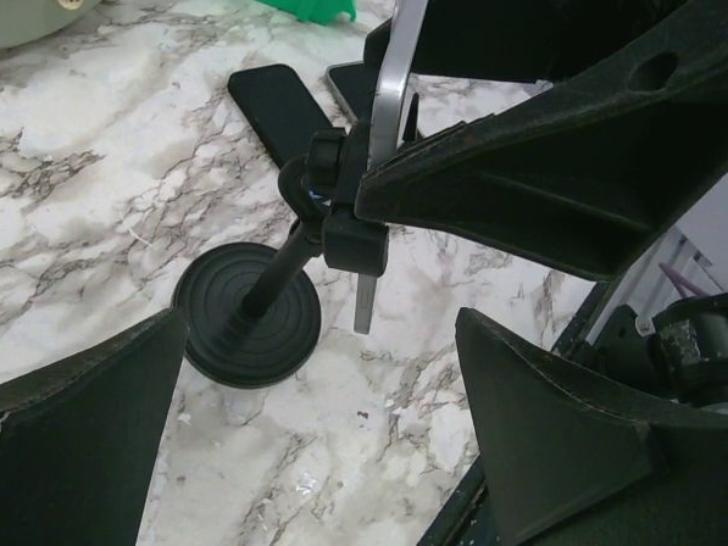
Q1. What's the fingertip-to-target distance if the target is the phone near (279, 107) in centimeters? A rough figure will do. Say it as you would aloud.
A1. Thirty-five centimetres.

